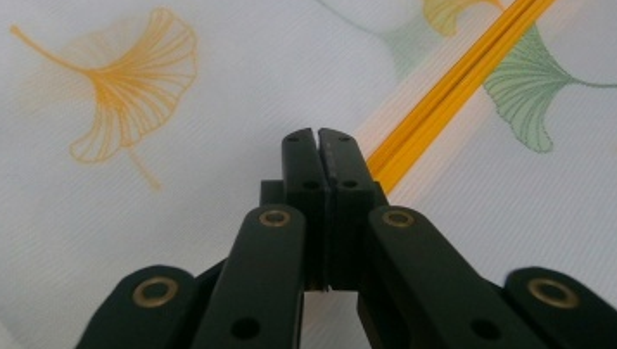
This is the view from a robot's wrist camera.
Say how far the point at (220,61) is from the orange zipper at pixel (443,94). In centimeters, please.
7.4 cm
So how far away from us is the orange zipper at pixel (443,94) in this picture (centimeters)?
12.7 cm
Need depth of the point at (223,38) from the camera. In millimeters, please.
123 mm
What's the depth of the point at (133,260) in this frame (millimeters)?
100 mm
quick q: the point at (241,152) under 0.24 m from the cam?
yep
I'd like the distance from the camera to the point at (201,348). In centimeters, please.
4.8 cm
